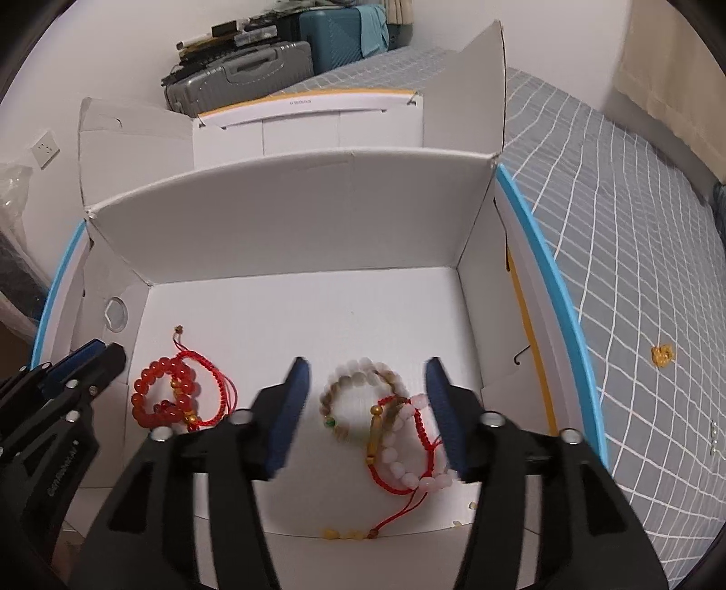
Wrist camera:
Question: Can you tell how far the white cardboard box @ (290, 236) is from the camera? In centimetres, please. Spell it out.
Answer: Twenty-one centimetres.

Question: Give me the direct distance from the point at (139, 248) to the white cardboard box @ (290, 236). In centimetres, please. Spell it out.
Answer: Fifteen centimetres.

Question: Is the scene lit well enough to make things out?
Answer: Yes, the lighting is fairly even and bright enough to see things clearly, though the image is a little soft.

Question: Please verify whether the lens is less than 50 centimetres from the point at (139, 248). (yes/no)
Answer: Yes.

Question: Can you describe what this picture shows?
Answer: A black gripper is positioned over an open white box holding several beaded bracelets and red cords, with a grey checked surface beside it and suitcases in the background.

Question: At what distance from the camera does the point at (483, 199) appear? In centimetres, please. Spell it out.
Answer: Eighteen centimetres.

